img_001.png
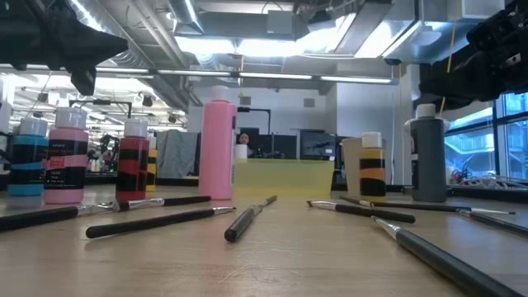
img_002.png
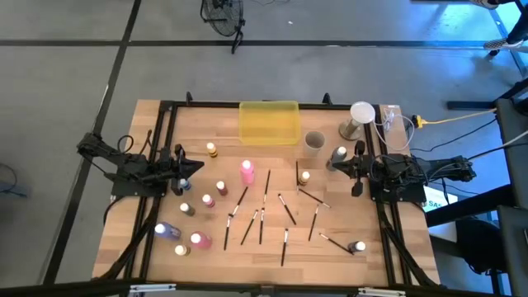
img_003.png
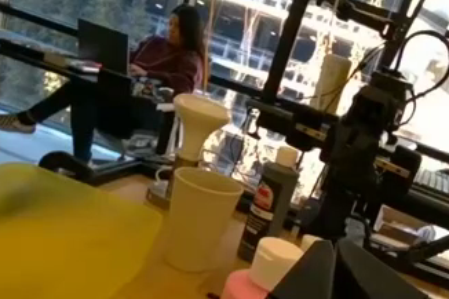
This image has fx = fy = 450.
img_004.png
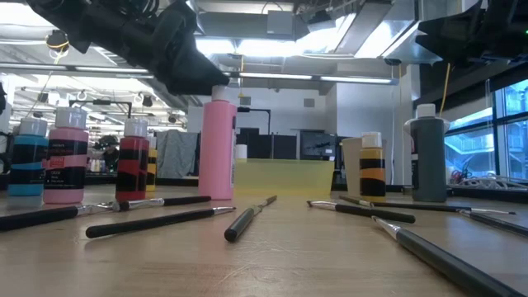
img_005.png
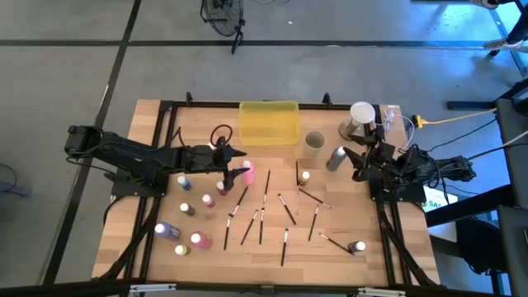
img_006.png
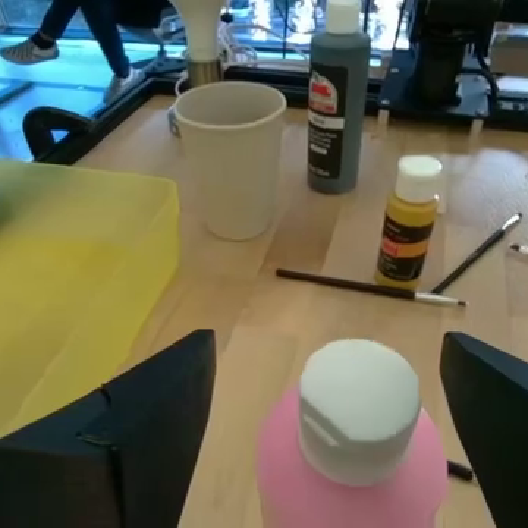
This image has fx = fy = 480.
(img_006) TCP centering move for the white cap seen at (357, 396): 0.6 centimeters to the right / 0.6 centimeters down
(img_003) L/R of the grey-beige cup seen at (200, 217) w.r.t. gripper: left
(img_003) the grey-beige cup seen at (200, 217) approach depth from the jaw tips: 36.9 centimeters
